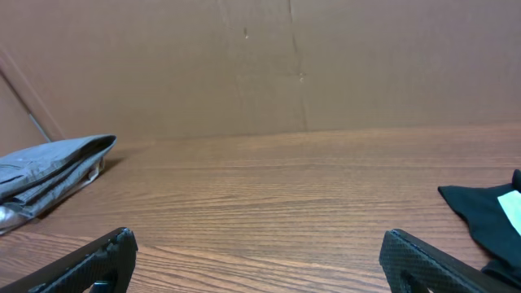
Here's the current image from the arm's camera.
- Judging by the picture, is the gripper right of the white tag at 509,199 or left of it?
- left
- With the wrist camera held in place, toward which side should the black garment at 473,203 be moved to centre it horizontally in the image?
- left
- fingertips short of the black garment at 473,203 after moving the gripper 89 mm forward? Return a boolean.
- true
